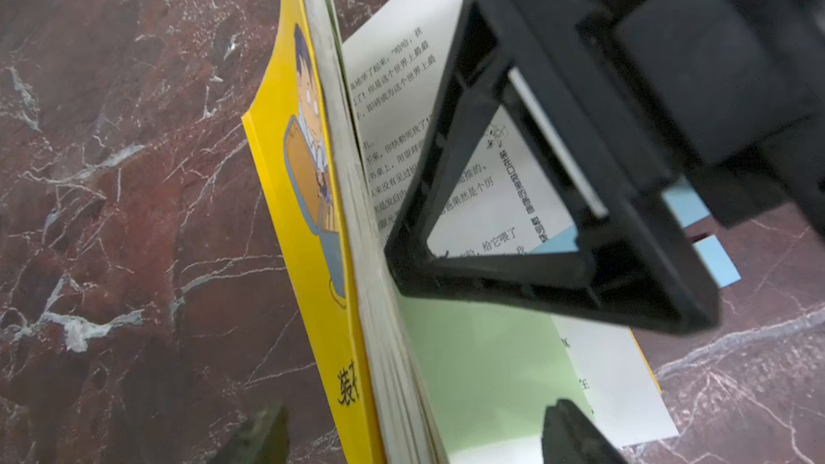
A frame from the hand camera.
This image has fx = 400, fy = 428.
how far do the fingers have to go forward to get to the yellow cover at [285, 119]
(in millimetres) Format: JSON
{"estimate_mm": 156}

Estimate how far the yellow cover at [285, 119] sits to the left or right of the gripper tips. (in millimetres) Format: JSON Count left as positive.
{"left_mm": 72}

